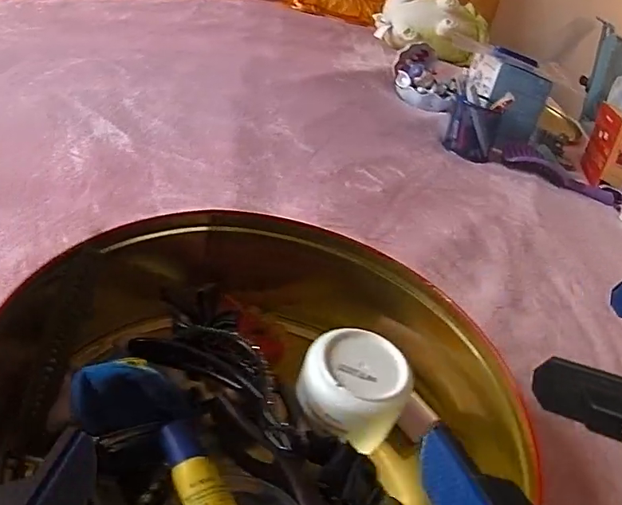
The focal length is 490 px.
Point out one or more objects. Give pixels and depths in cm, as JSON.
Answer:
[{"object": "blue pouch", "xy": [120, 395], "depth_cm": 19.7}, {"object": "pink blanket", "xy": [21, 144], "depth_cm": 46.2}]

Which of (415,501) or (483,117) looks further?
(483,117)

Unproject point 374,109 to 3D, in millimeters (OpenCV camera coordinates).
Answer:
(105, -231, 764)

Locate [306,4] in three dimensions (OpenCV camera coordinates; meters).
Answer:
(0.004, -0.740, 1.323)

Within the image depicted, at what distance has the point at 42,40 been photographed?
769 mm

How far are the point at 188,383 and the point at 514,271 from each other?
394mm

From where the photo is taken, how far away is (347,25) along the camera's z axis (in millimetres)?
1303

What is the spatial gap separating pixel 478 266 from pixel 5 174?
485 mm

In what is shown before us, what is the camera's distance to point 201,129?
1.810 ft

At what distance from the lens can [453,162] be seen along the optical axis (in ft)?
2.319

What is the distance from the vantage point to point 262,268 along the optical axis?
320 mm

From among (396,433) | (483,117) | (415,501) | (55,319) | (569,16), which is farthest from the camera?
(569,16)

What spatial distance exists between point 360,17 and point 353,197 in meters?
1.107

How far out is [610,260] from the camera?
0.622m

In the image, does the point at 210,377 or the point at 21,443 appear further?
the point at 210,377

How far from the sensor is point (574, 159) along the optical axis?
3.154ft

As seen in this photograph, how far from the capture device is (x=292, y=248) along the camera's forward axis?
0.310m

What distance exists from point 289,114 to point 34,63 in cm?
43.6
